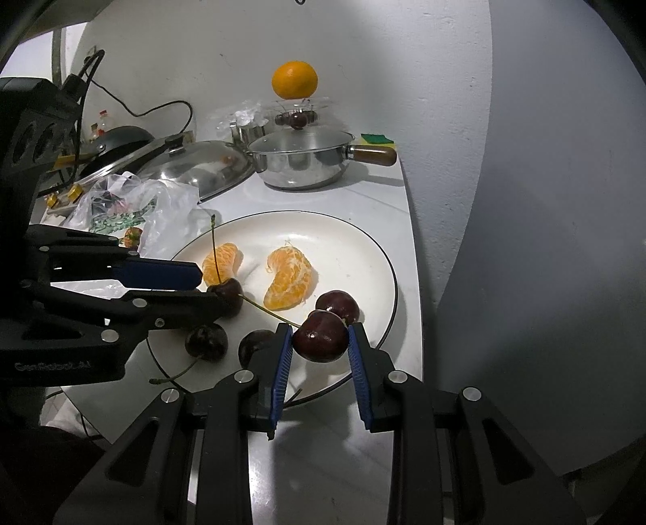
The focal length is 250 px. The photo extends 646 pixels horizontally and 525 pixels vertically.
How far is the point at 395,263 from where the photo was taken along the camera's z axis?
0.23 meters

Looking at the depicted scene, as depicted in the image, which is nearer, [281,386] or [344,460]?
[281,386]

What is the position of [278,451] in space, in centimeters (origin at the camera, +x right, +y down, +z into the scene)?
(-2.3, 10.5, 10.9)

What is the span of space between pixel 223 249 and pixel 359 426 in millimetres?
180

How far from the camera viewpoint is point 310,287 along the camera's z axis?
19.5cm

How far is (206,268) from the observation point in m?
0.19

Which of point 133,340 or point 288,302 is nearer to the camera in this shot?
point 133,340

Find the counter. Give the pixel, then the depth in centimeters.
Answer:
(388, 202), 31.8 centimeters

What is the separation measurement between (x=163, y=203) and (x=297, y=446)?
0.28 metres

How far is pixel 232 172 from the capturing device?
408 mm

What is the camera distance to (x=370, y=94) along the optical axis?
492 millimetres

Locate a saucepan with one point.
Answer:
(301, 164)

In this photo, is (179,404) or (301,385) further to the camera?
(301,385)

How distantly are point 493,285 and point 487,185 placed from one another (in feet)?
0.55

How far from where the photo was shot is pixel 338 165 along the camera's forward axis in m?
0.34

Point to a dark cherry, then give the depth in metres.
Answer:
(321, 337), 0.110 metres

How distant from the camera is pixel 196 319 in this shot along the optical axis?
0.381 feet

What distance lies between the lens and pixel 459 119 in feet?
1.53

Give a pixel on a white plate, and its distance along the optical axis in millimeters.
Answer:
(376,259), 186 millimeters

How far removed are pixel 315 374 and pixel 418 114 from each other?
0.61 meters

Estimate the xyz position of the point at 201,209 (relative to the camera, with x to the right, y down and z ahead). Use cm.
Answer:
(-17.3, -8.1, 33.1)
